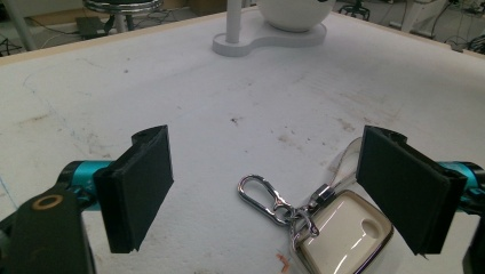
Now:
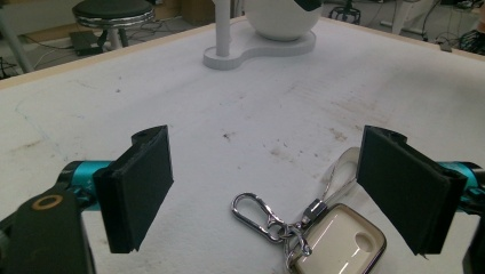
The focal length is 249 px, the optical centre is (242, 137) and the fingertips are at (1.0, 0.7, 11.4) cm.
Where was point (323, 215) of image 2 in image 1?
[330, 201]
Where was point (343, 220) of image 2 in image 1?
[350, 206]
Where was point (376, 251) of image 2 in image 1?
[383, 238]
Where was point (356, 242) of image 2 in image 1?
[362, 228]
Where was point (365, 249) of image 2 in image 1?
[371, 235]
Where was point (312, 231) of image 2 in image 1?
[319, 215]
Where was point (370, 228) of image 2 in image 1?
[377, 216]
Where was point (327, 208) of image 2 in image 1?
[334, 194]
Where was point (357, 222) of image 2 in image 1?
[364, 208]
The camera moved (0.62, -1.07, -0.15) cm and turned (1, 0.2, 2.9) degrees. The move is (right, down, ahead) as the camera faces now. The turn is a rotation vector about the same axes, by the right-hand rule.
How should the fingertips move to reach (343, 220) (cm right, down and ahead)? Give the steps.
In image 1: (350, 206)
Lens distortion: small
Corrected for the turn = (350, 206) rotated by (-1, -0.2, -2.9) degrees = (353, 205)
Disparity in y = 205 - 220 = -15 px
Pixels from centre = 205 - 137 = 68 px
Depth = (focal length · move down - pixels from centre · move ahead) / disparity = (249 · (-1.07) - 68 · (-0.15)) / (-15) = (-266.43 - (-10.2)) / (-15) = -256.23 / (-15) = 17.1 cm
Right of the camera = (x - centre x) · depth / focal length = (343 - 242) · 17.1 / 249 = 6.9 cm
Down from the camera = (y - centre y) · depth / focal length = (220 - 137) · 17.1 / 249 = 5.7 cm
Offset = (right, down, depth) - fingertips = (6.9, 5.7, 17.1) - (1.0, 0.7, 11.4) = (5.9, 5.0, 5.7) cm
Between the fingers? no
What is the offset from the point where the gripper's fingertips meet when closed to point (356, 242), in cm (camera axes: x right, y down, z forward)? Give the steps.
In image 1: (362, 228)
Lens distortion: small
Corrected for the turn = (362, 228) rotated by (-1, -0.2, -2.9) degrees = (366, 227)
Disparity in y = 227 - 242 = -15 px
Pixels from centre = 227 - 137 = 90 px
Depth = (focal length · move down - pixels from centre · move ahead) / disparity = (249 · (-1.07) - 90 · (-0.15)) / (-15) = (-266.43 - (-13.5)) / (-15) = -252.93 / (-15) = 16.9 cm
Right of the camera = (x - centre x) · depth / focal length = (356 - 242) · 16.9 / 249 = 7.7 cm
Down from the camera = (y - centre y) · depth / focal length = (242 - 137) · 16.9 / 249 = 7.1 cm
Offset = (right, down, depth) - fingertips = (7.7, 7.1, 16.9) - (1.0, 0.7, 11.4) = (6.7, 6.4, 5.5) cm
Between the fingers? no
